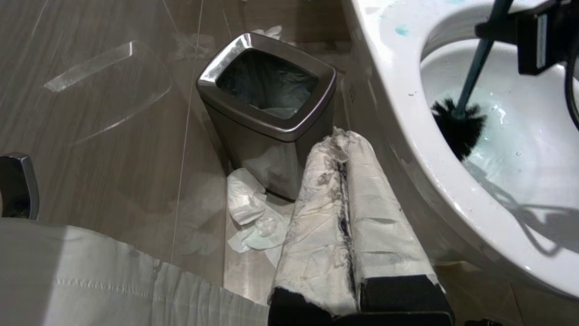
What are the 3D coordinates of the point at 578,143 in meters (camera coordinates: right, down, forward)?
(0.431, -0.028, 0.482)

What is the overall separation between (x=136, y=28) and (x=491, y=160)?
563 millimetres

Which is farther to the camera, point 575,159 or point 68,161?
point 575,159

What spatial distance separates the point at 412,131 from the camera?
1.296 feet

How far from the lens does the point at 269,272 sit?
71.0 cm

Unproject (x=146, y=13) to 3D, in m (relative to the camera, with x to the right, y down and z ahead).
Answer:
(-0.182, -0.191, 0.446)

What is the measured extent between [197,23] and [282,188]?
0.384m

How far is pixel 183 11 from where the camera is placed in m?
0.615

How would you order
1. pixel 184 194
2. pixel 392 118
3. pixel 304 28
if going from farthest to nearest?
pixel 304 28
pixel 184 194
pixel 392 118

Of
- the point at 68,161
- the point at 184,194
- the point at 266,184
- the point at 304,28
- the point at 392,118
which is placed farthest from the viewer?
the point at 304,28

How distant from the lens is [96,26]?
1.059ft

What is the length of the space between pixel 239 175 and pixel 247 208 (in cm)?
8.3

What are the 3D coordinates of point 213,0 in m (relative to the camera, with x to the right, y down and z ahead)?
(-0.188, -0.409, 0.869)

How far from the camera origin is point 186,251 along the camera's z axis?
51.3cm

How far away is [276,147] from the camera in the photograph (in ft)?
1.947

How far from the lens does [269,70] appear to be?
684 millimetres

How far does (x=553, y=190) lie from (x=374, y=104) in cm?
29.8

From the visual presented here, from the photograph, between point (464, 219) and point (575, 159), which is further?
point (575, 159)

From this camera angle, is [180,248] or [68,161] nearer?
[68,161]

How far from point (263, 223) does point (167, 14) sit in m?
0.439

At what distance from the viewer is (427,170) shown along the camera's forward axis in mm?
369

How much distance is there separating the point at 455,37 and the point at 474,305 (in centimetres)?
50.4

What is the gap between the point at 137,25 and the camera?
416 mm
